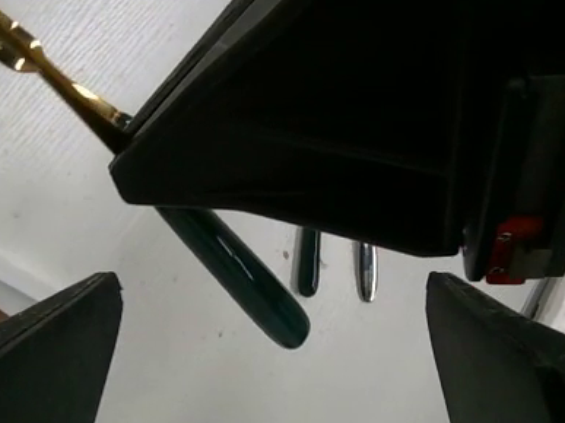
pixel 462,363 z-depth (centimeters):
11.8
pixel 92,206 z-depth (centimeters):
35.3
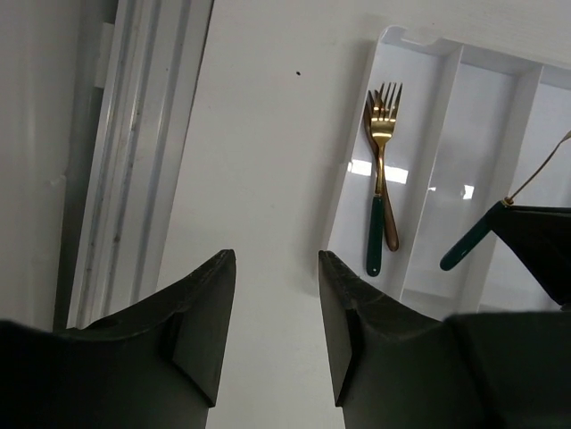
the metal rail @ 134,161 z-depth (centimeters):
37.1
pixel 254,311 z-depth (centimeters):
37.4
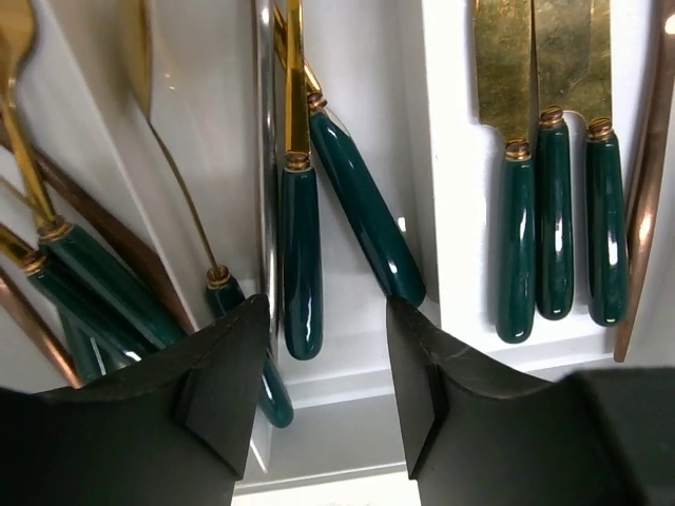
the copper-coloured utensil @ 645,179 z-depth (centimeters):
14.2
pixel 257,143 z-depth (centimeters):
12.9
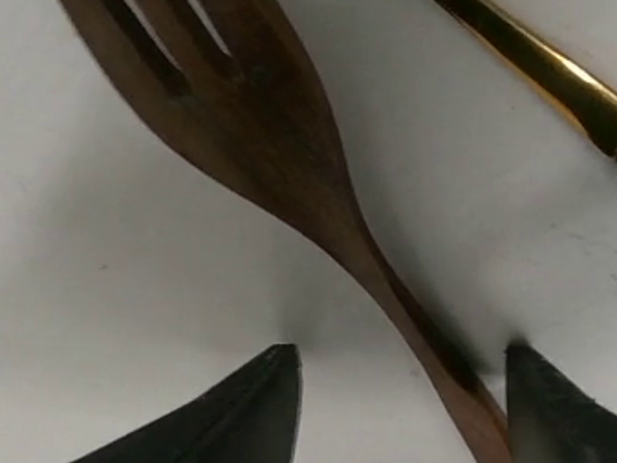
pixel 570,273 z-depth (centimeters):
11.9
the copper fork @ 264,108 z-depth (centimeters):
10.1
